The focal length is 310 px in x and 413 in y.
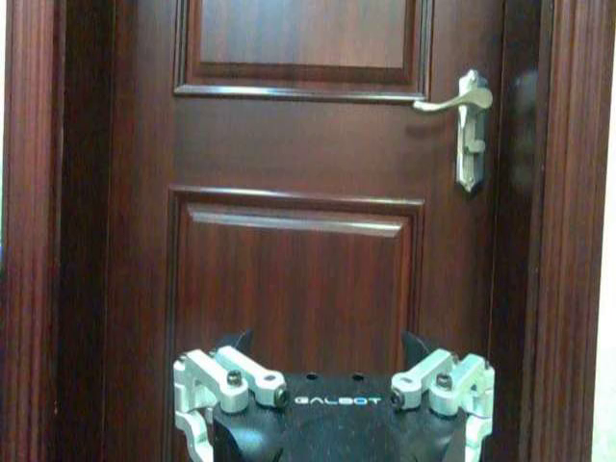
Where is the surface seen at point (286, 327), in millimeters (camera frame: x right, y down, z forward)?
(-49, 126, 565)

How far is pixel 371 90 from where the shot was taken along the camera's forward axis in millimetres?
542

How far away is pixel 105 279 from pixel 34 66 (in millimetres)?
277

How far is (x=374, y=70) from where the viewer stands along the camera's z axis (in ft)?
1.775

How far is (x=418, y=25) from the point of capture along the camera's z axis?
533 millimetres

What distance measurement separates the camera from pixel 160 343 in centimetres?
57.8

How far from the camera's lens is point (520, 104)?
1.539 ft

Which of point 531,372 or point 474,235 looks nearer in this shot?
point 531,372

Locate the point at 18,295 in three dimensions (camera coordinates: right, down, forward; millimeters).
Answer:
(-449, 70, 470)

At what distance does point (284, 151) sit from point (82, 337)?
42.5 centimetres

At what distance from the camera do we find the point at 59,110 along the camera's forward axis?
48.1 centimetres

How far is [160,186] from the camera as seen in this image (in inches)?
22.52

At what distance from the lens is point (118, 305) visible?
57.9 centimetres

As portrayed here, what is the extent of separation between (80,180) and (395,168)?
1.746ft

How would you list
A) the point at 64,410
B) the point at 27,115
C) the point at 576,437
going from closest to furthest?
the point at 576,437
the point at 27,115
the point at 64,410

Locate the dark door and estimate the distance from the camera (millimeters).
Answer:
(298, 192), 553 millimeters

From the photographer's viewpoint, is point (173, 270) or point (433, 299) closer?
point (433, 299)

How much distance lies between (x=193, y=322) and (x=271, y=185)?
0.241 m
